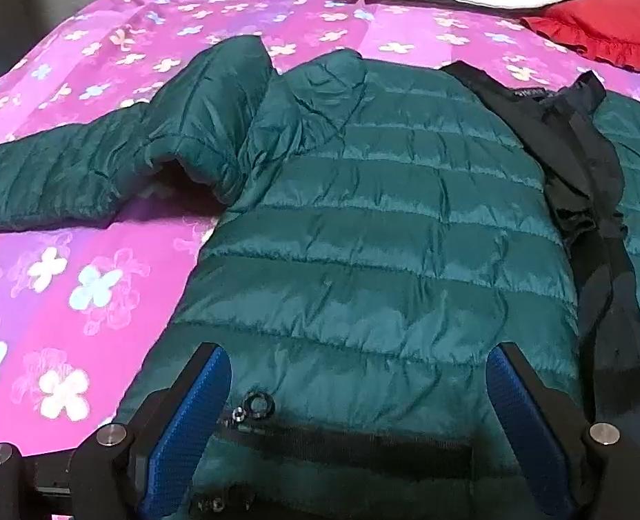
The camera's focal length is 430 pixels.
The pink flowered bed at pixel [14, 271] — depth? Measure in centimetres. Answer: 28 cm
Looking at this photo, what's the depth of the green puffer jacket at pixel [394, 216]? Measure in centimetres. Answer: 24 cm
